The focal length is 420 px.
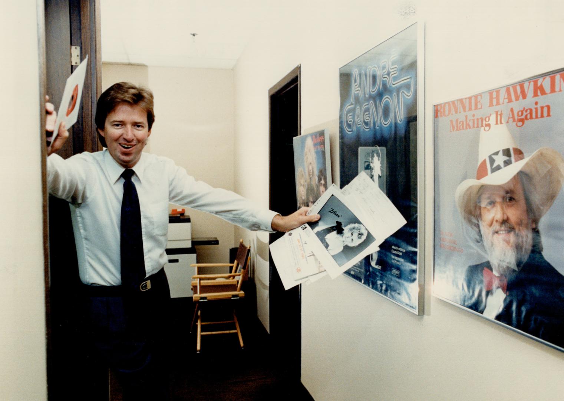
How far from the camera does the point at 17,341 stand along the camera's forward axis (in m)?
0.75

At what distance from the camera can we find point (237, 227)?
5707 mm

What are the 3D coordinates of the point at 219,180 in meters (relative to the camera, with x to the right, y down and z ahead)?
(-0.89, -0.29, 5.99)

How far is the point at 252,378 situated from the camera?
10.6 feet

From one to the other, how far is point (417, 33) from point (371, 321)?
1240 millimetres

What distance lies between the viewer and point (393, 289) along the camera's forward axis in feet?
5.62

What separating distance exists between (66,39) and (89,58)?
0.33ft

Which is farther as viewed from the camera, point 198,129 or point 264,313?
point 198,129

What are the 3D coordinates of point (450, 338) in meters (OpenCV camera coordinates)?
(0.57, 0.46, 1.41)

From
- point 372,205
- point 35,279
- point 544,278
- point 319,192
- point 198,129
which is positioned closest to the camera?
point 35,279

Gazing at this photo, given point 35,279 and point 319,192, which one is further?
point 319,192

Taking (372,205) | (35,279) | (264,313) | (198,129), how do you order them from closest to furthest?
1. (35,279)
2. (372,205)
3. (264,313)
4. (198,129)

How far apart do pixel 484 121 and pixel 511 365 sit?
2.25 feet

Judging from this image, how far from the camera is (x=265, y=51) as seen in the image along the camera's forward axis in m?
3.91

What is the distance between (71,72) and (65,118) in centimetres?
77

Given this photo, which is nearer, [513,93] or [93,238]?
[513,93]

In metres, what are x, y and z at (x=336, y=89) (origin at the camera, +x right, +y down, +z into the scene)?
(0.29, -0.59, 2.23)

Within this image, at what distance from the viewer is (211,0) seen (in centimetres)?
360

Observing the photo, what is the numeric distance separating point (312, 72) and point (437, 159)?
140 cm

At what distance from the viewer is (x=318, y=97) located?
2.52 metres

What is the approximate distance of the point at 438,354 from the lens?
1472 mm

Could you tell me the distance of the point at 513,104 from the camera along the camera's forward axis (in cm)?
111

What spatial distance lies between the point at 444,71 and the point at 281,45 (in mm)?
2189
